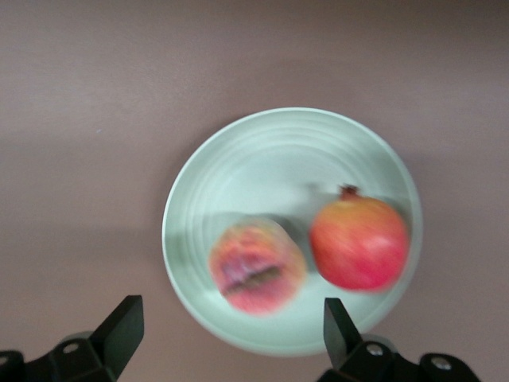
the orange-pink peach at column 258, row 266 width estimate (cm): 6.9
point-to-point distance the pale green plate at column 239, row 174–the red-yellow fruit at column 358, row 242 (cm): 11.7
